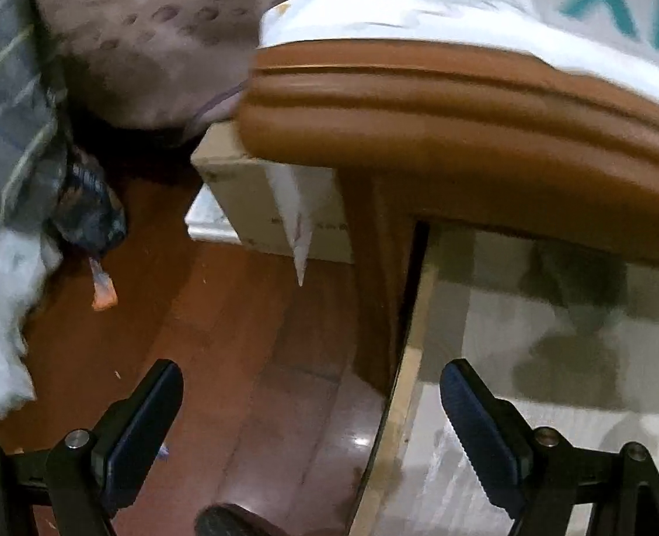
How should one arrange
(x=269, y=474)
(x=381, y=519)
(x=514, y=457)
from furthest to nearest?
1. (x=269, y=474)
2. (x=381, y=519)
3. (x=514, y=457)

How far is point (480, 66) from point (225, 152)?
1.454ft

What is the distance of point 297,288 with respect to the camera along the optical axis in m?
0.61

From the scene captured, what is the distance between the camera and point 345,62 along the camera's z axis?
83 mm

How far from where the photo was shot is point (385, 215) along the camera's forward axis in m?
0.16

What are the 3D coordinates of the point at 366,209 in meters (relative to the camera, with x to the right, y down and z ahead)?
(0.017, -0.027, 0.164)

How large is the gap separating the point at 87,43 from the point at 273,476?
781mm

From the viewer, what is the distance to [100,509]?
46mm

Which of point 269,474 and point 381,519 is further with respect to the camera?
point 269,474

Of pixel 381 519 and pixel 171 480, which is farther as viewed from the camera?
pixel 171 480

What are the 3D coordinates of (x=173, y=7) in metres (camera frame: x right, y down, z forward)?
(-0.230, -0.392, 0.399)

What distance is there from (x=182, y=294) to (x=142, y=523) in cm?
43.6

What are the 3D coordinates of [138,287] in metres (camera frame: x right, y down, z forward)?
(-0.397, 0.041, 0.675)

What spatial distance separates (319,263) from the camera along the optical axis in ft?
2.08

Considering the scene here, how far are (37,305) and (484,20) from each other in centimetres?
100.7

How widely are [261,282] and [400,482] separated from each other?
1.537 ft

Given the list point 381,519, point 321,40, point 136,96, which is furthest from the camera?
point 136,96

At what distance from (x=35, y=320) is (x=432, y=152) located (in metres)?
0.99

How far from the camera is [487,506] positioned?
193 mm

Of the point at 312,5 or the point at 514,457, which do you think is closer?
the point at 514,457

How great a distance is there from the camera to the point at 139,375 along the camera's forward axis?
57.1 centimetres

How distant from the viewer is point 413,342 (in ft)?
0.65

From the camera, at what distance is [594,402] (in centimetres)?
20.9
